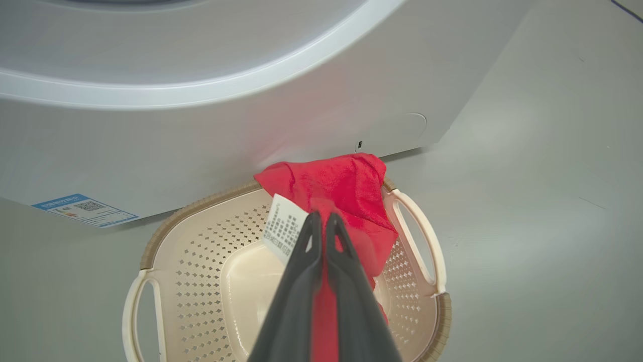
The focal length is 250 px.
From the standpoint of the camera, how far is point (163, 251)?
0.832ft

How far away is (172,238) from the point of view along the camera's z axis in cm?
25.8

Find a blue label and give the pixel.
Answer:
[83,210]

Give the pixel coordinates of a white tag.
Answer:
(283,234)
